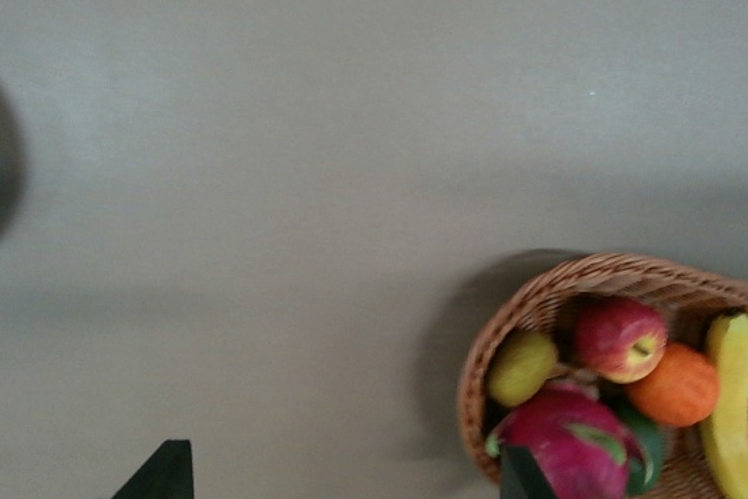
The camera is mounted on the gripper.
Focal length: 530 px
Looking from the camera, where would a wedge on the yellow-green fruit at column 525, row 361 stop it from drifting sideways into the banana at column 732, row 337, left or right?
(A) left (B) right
B
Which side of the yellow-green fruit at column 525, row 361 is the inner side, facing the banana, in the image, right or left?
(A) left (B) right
B
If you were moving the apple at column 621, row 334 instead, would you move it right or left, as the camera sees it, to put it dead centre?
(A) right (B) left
B
